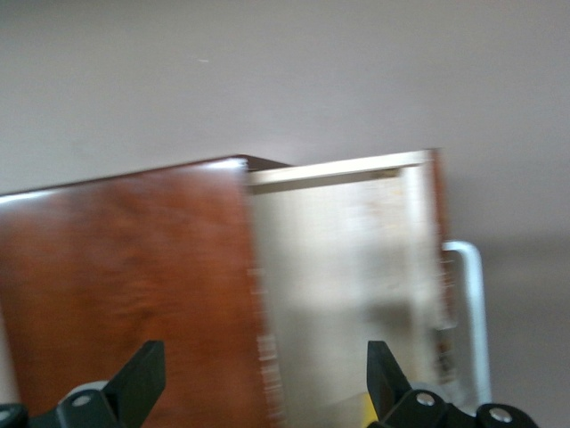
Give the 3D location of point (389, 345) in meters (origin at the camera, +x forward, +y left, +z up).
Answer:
(0.336, -0.100, -0.125)

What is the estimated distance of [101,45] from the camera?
1.622ft

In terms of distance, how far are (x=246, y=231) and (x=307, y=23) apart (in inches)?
12.33

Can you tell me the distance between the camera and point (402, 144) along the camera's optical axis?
42.9 cm

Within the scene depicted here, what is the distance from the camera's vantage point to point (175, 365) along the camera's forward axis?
0.29 meters

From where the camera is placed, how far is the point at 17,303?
313mm

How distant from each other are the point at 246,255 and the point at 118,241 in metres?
0.11

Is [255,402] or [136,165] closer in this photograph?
[255,402]

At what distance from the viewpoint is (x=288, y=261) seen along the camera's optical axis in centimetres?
32.4

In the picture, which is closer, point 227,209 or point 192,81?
point 227,209

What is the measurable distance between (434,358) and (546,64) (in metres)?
0.35

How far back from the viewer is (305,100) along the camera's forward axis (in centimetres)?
44.6

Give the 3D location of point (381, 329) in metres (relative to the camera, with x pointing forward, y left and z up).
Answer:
(0.335, -0.091, -0.109)

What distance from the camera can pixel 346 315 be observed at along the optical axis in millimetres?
336

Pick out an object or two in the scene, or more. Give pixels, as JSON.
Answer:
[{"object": "block", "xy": [368, 412]}]

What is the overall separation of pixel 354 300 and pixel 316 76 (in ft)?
0.93

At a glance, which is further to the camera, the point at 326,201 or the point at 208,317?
the point at 326,201

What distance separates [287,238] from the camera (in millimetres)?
320
